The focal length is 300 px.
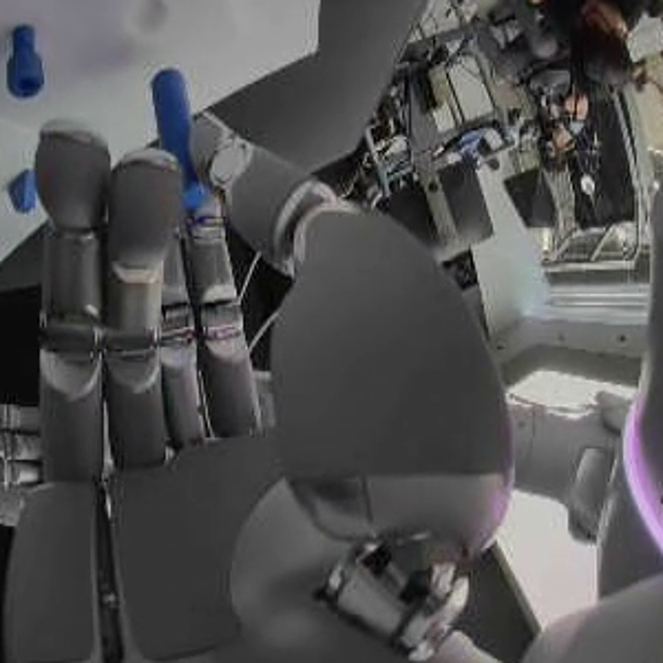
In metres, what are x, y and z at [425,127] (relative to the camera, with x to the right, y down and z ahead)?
(0.530, -0.821, 1.393)

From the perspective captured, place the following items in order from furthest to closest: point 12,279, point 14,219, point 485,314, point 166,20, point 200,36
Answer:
point 485,314 → point 12,279 → point 14,219 → point 200,36 → point 166,20

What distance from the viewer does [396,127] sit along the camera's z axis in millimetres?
1534

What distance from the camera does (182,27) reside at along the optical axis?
9.0cm

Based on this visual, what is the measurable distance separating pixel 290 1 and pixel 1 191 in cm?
19.9

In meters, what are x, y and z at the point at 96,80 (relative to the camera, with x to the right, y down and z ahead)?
(-0.105, -0.090, 0.085)

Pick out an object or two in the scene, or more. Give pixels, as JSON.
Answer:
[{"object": "blue peg", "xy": [173, 127]}]

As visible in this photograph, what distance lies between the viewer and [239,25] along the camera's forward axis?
0.110 m

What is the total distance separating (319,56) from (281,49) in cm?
4.9

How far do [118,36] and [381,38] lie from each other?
0.674ft

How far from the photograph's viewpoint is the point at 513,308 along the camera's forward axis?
11.456 feet

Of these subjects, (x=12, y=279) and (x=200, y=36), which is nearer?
(x=200, y=36)

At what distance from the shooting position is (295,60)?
0.563 ft

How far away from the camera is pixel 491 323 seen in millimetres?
3587

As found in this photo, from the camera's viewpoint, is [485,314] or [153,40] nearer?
[153,40]

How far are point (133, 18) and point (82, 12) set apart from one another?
23 millimetres

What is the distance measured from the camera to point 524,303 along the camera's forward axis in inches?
136.23

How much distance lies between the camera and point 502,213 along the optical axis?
3221mm
